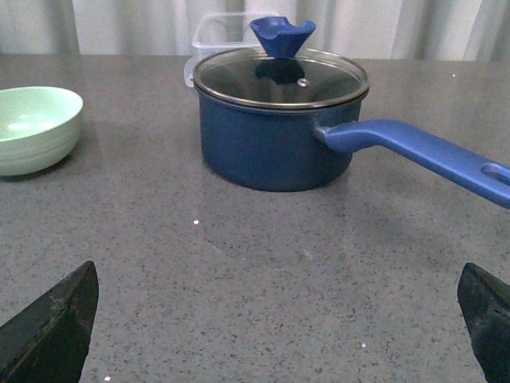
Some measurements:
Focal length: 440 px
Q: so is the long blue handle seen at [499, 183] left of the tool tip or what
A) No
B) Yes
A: A
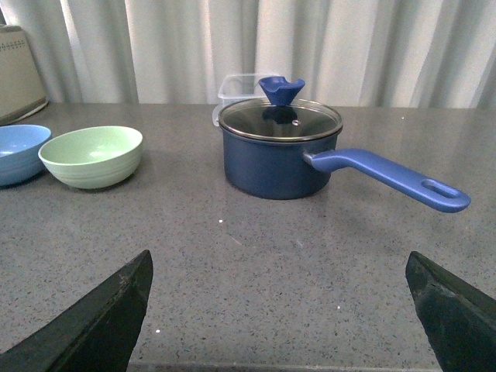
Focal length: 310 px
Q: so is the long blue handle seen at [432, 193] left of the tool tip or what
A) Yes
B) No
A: B
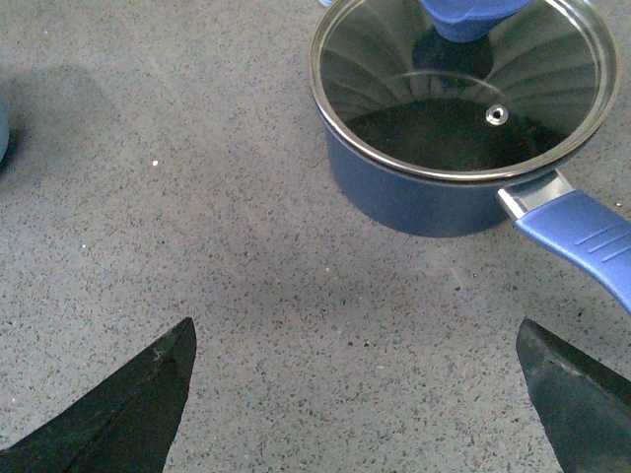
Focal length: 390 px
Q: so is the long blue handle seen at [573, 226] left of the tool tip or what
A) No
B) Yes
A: A
